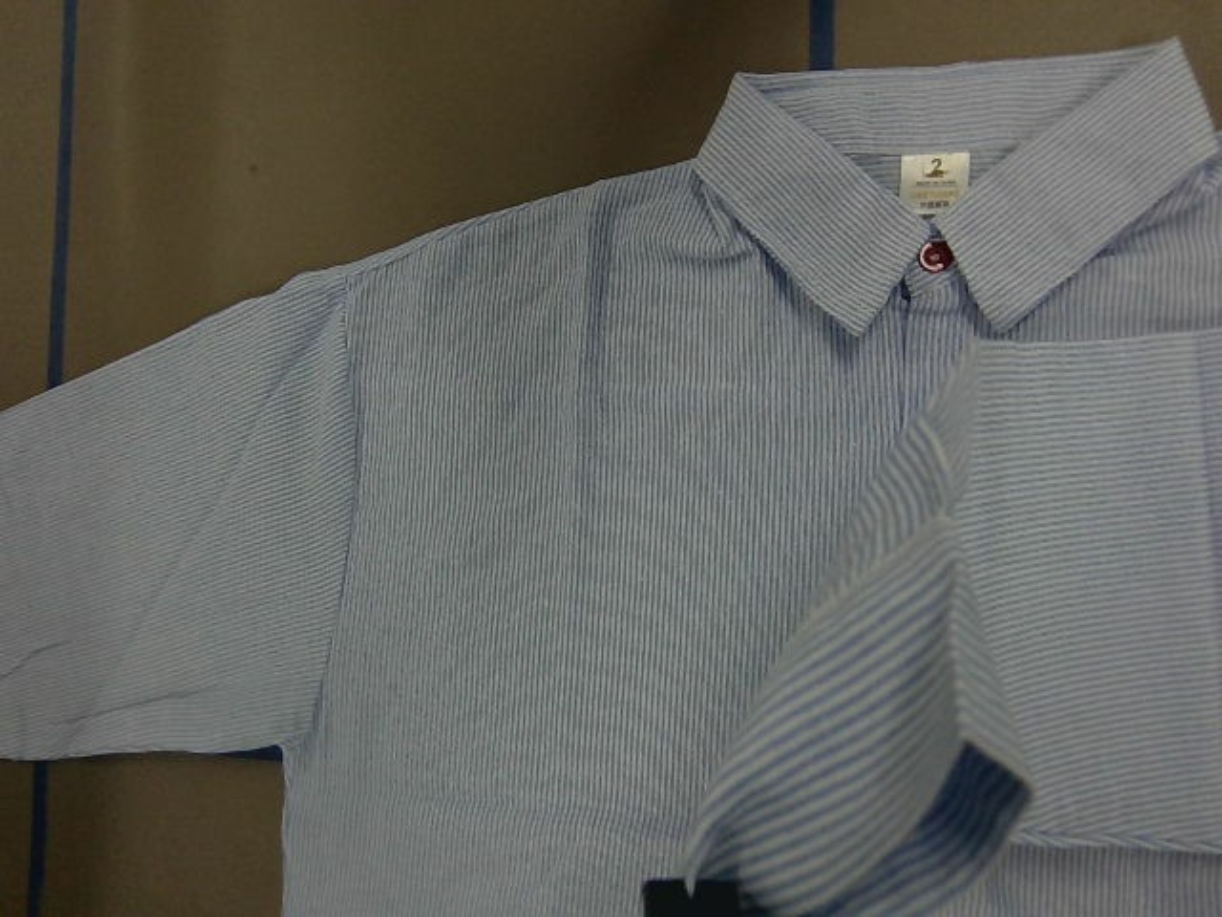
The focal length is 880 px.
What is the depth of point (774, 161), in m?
0.362
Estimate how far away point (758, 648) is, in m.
0.358
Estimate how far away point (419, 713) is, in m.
0.392
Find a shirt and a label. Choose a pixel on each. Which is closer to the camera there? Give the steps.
Shirt: at (468, 516), depth ≈ 39.6 cm
Label: at (930, 176), depth ≈ 35.6 cm
Compare the depths: 35.6 < 39.6
Closer to the camera: label
